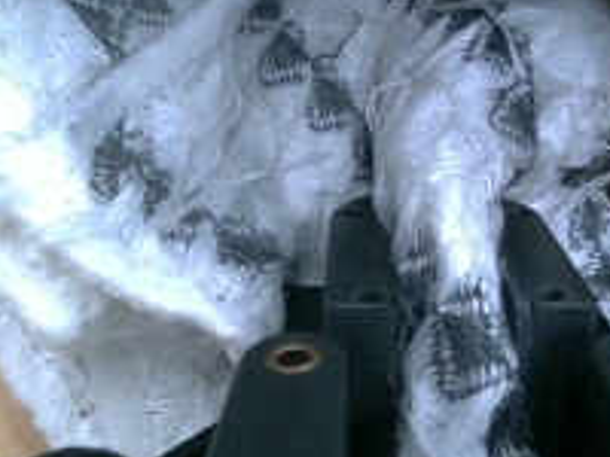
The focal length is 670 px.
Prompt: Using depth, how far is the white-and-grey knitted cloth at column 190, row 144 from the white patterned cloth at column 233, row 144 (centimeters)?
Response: They're about 0.6 cm apart.

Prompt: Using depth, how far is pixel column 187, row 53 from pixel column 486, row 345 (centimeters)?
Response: They're about 6.0 cm apart.

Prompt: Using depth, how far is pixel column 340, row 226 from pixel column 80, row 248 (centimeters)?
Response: They're about 3.2 cm apart.

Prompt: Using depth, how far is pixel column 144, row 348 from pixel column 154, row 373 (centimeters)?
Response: They're about 0.3 cm apart.

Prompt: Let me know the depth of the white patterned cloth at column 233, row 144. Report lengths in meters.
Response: Around 0.099 m.

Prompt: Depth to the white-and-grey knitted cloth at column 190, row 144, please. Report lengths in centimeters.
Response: 9.6 cm or so.

